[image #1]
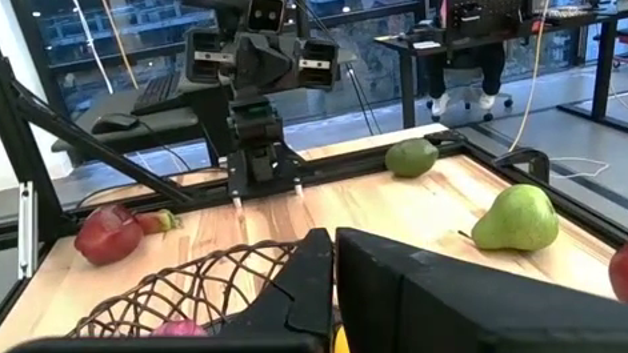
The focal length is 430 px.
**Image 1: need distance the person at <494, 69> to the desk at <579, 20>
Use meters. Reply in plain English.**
The person at <494, 69> and the desk at <579, 20> are 0.65 m apart.

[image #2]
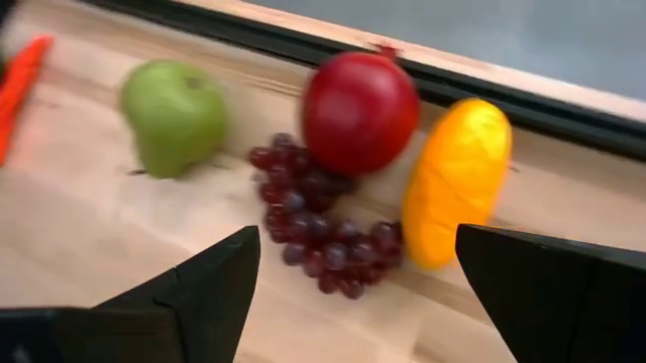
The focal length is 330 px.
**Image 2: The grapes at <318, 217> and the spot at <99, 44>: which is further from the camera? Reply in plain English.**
From the camera's viewpoint, the farther of the grapes at <318, 217> and the spot at <99, 44> is the spot at <99, 44>.

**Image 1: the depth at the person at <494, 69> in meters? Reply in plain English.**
The distance from the camera to the person at <494, 69> is 2.97 m.

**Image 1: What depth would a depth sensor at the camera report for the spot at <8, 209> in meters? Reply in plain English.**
The spot at <8, 209> lies at roughly 2.83 m from the camera.

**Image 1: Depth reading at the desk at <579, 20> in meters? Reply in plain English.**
The desk at <579, 20> has a depth from the camera of 2.37 m.

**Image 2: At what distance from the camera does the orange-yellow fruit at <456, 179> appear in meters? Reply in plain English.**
From where the picture was taken, the orange-yellow fruit at <456, 179> is about 0.19 m away.

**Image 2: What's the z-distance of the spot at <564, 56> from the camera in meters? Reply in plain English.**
Relative to the camera, the spot at <564, 56> sits at a depth of 0.24 m.

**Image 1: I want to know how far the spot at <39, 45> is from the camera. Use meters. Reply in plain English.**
The photo places the spot at <39, 45> at a depth of 3.16 m.

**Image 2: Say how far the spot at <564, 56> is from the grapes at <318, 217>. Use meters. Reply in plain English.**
Measured point to point, the spot at <564, 56> and the grapes at <318, 217> are 0.21 m apart.

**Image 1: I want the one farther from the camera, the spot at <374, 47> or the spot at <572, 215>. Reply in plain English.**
Of the pair the spot at <374, 47> and the spot at <572, 215>, the one farther out is the spot at <374, 47>.

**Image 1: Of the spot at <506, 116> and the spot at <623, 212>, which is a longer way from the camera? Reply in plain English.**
Depth comparison of the spot at <506, 116> and the spot at <623, 212>: the farther is the spot at <506, 116>.

